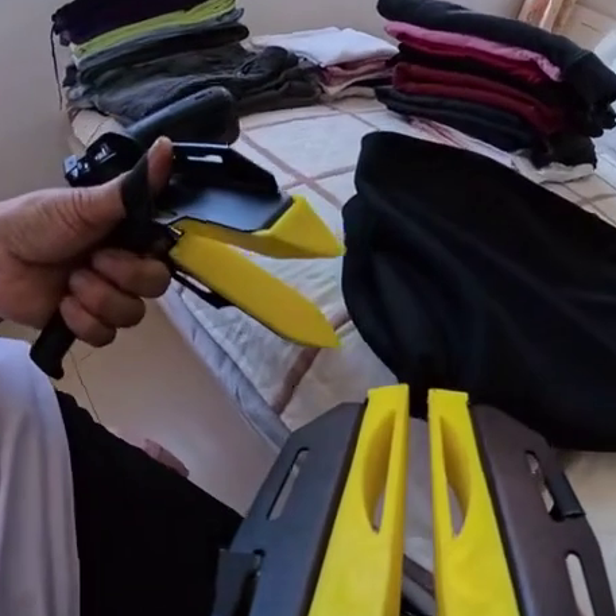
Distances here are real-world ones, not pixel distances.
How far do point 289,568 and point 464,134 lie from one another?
0.665 m

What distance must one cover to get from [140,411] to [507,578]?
3.347 feet

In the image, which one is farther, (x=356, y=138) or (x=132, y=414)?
(x=132, y=414)

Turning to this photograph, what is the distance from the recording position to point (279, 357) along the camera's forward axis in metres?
0.327

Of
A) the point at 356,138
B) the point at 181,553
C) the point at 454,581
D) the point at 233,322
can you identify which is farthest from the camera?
the point at 356,138

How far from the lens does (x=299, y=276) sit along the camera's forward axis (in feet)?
1.117

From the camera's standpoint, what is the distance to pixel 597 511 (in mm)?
170

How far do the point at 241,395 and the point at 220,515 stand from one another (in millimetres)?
120

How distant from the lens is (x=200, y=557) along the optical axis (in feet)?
0.715

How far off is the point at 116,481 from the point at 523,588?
0.283 metres

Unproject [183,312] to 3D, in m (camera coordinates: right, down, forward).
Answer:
(-0.139, -0.001, 0.433)

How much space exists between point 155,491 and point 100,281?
158mm

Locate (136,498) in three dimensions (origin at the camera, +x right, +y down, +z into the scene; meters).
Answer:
(-0.132, 0.123, 0.245)

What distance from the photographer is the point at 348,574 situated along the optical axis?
0.193 feet

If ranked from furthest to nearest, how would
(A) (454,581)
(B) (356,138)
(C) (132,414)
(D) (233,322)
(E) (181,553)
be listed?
1. (C) (132,414)
2. (B) (356,138)
3. (D) (233,322)
4. (E) (181,553)
5. (A) (454,581)

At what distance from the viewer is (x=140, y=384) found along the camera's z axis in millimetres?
992

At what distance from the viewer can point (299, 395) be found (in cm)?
31.0

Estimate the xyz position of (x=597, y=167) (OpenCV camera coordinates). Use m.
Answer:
(0.600, -0.375, 0.689)

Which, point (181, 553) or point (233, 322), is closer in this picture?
point (181, 553)

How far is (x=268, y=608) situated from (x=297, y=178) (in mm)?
451

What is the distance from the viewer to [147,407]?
941mm

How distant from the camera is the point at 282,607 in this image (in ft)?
0.180
